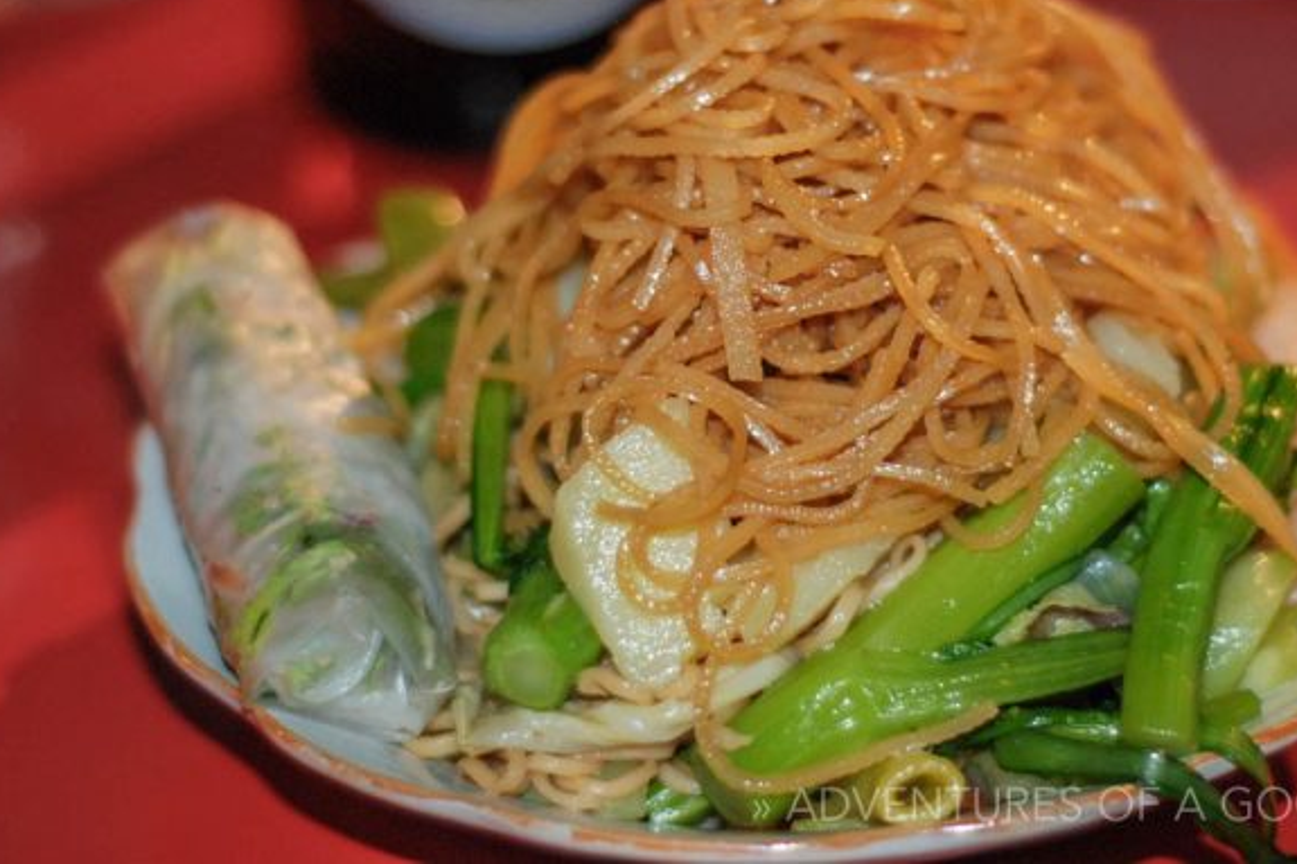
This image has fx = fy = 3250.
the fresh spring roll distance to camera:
492 mm.
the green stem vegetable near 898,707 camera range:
457 mm.
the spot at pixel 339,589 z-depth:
466 mm.
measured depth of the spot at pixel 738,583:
466 mm.
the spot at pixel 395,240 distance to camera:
585 mm.
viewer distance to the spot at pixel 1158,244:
501 mm.
